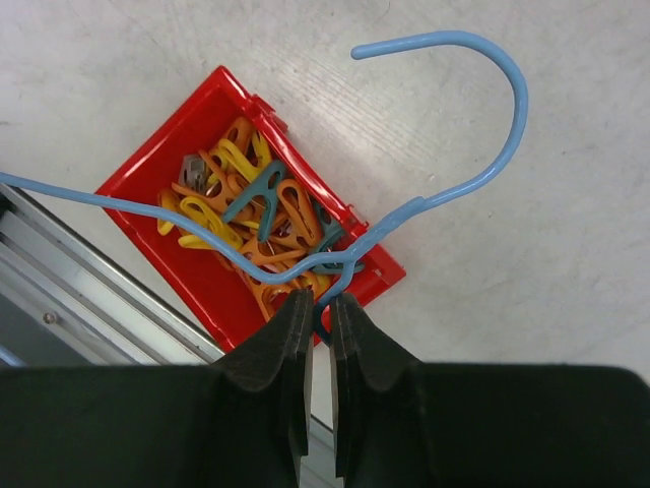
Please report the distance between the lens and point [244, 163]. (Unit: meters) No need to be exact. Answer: 0.27 meters
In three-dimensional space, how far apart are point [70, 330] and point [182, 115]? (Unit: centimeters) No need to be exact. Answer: 24 centimeters
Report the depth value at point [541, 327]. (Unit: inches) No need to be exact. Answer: 12 inches
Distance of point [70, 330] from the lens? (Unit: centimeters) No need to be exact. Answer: 36 centimeters
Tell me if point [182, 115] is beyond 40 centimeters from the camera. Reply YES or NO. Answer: NO
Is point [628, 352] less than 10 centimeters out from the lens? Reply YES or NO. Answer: NO
